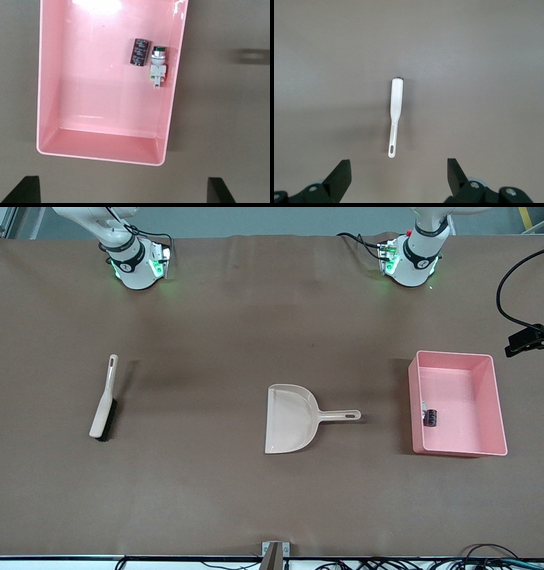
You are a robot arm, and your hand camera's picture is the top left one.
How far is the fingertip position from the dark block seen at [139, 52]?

It measures 42.9 cm.

